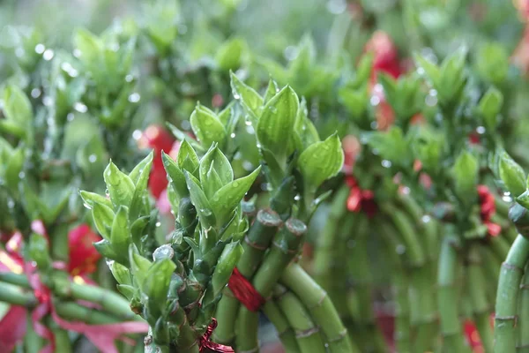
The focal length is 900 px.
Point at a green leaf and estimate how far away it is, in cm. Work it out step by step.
Location: (278, 122)
Edges: (270, 151), (287, 86)
Apparent span = sqrt((287 - 270)^2 + (151 - 86)^2) = 67 px
Actual span: about 3.6 cm
Depth = focal length * actual span / apparent span = 900 * 3.6 / 67 = 48.4 cm
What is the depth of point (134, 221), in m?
0.457
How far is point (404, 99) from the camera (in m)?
0.612
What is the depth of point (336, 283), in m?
0.645
